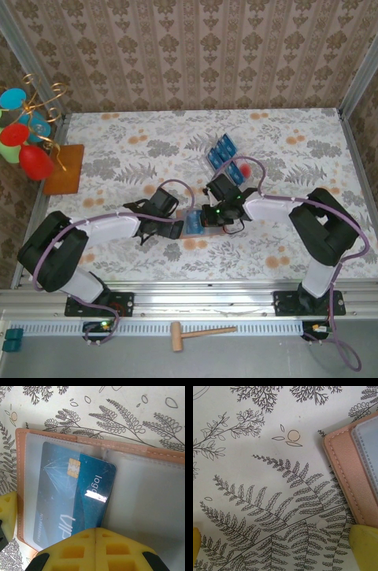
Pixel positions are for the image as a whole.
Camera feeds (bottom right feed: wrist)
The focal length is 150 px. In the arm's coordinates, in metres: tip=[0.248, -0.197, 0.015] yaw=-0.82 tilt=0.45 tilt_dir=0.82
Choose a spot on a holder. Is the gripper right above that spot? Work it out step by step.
Holder: at (355, 474)
Where the gripper would land: (274, 532)
Error right in the picture ≈ 0.048 m
Error up in the picture ≈ 0.036 m
Picture right, in the arm's axes = (cos(yaw), sin(yaw)) = (cos(-0.82), sin(-0.82)) = (0.682, -0.731)
Picture up, in the arm's axes = (-sin(yaw), cos(yaw)) = (0.731, 0.682)
Move = error right × picture right + error up × picture up = 0.048 × (0.682, -0.731) + 0.036 × (0.731, 0.682) = (0.059, -0.011) m
Goal = tip + move = (0.248, -0.197) + (0.059, -0.011) = (0.307, -0.208) m
Length of the move = √(0.059² + (-0.011)²) = 0.060 m
Lined up (within 0.02 m)? 0.060 ≥ 0.02, so no
